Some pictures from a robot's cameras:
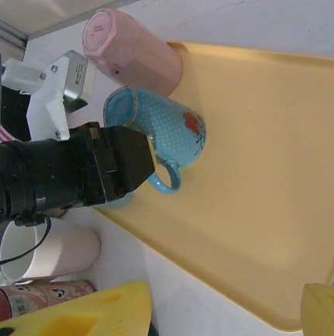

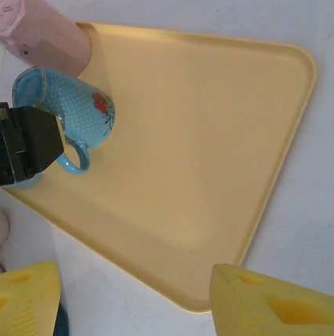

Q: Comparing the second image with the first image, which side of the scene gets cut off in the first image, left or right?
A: Right
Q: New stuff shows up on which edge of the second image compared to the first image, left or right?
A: Right
